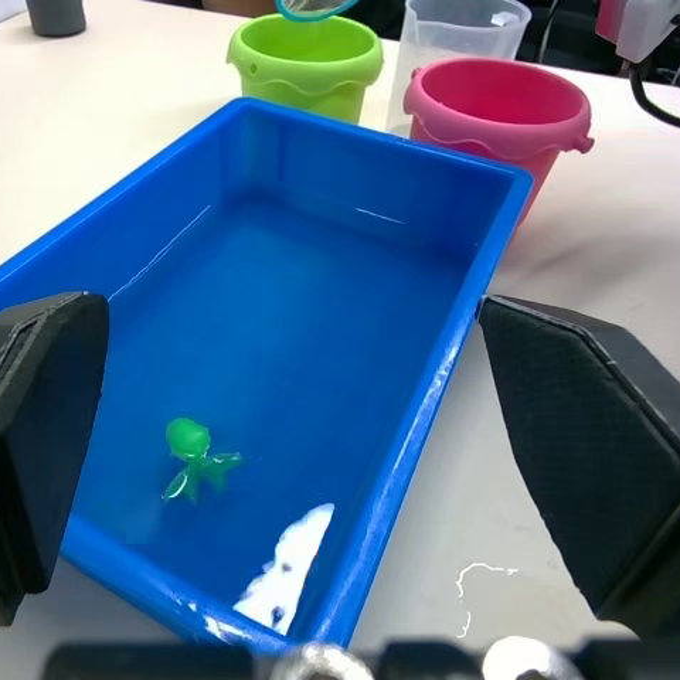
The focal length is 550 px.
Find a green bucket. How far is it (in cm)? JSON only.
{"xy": [316, 67], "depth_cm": 36.2}
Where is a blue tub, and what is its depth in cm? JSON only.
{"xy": [326, 333], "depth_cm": 28.4}
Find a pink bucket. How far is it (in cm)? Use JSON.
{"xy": [499, 92], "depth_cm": 37.2}
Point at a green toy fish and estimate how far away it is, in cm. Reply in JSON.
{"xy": [187, 438], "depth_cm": 22.0}
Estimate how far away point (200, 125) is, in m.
0.33
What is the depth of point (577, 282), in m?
0.33
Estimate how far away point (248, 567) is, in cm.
19.7
